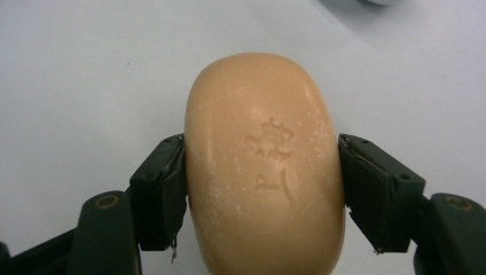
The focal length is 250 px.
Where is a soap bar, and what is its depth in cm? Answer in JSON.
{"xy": [265, 180], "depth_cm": 7.5}
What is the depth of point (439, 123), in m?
0.211
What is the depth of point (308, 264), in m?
0.075
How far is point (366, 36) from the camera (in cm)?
22.9
